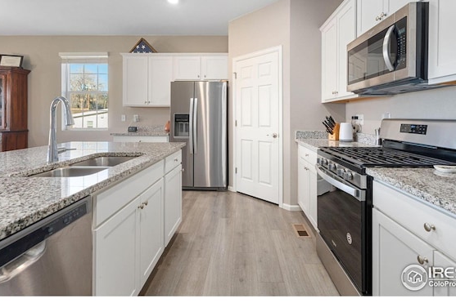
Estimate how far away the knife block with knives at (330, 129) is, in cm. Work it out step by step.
Endpoints: (326, 115), (337, 140)
Real size ~ 31.5 cm
Apparent size = sqrt((337 - 326)**2 + (140 - 115)**2) = 27 px
Focal length ~ 250 px
Depth = focal length * real size / apparent size = 250 * 31.5 / 27 = 291.7 cm
